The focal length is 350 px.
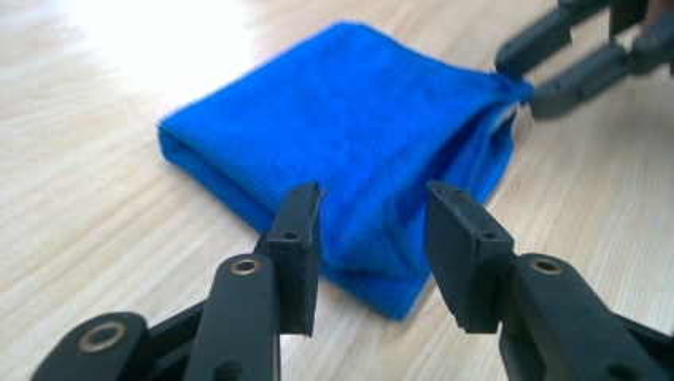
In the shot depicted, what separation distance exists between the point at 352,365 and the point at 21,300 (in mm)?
133

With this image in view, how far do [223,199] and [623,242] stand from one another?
208mm

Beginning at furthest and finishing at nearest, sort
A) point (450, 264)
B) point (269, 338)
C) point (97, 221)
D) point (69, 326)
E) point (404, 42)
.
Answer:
point (404, 42), point (97, 221), point (69, 326), point (450, 264), point (269, 338)

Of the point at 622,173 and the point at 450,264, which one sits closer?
the point at 450,264

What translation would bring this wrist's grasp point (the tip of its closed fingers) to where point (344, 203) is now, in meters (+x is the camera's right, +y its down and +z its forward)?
(-0.007, -0.001, 0.042)

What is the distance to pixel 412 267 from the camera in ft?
0.479

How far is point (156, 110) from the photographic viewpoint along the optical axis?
20.2 cm

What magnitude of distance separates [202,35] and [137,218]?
6.13 inches

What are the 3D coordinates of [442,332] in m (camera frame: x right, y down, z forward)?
(0.044, 0.060, 0.144)

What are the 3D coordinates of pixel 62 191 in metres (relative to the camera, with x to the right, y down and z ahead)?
(-0.133, 0.000, 0.165)

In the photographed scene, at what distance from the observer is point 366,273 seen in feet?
0.476

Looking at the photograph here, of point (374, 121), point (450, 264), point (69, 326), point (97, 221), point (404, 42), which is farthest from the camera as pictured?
point (404, 42)

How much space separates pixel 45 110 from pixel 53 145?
3.0 cm

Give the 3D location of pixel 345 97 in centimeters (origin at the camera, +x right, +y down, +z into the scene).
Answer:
(0.5, -5.3, 19.8)

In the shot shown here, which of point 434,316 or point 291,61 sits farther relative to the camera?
point 291,61

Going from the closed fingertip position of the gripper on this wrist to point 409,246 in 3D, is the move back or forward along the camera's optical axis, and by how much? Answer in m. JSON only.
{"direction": "forward", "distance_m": 0.033}

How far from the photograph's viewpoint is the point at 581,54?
0.287 metres

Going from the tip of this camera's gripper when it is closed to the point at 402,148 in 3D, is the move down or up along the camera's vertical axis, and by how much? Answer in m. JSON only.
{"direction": "up", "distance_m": 0.029}

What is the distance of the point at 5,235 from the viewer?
0.492 ft

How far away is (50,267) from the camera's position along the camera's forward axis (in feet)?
0.472

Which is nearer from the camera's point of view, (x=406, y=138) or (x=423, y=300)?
(x=423, y=300)

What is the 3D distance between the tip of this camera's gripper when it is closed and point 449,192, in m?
0.030

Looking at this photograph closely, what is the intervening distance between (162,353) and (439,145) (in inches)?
5.87

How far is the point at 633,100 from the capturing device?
0.258 meters

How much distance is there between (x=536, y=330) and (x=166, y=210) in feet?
0.521

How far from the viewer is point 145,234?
6.18 inches

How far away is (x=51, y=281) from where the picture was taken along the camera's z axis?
0.141 meters
